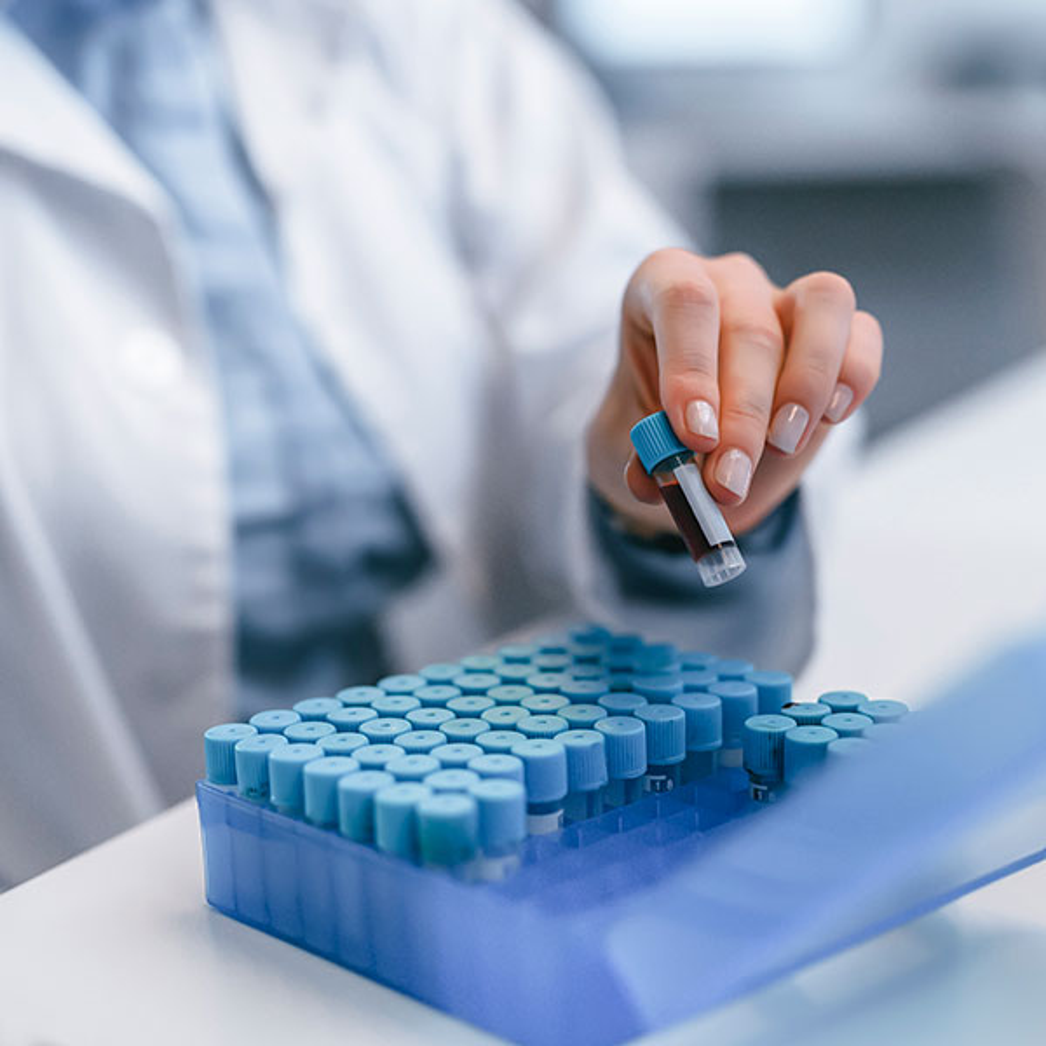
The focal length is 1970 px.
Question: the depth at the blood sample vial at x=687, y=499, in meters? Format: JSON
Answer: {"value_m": 0.484}

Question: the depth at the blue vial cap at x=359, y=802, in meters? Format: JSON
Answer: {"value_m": 0.432}

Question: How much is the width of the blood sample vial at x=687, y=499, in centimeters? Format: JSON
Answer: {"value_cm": 1.1}

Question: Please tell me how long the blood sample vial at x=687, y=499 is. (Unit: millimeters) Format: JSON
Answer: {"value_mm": 45}

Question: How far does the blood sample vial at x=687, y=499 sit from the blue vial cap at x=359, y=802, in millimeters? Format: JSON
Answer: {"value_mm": 114}

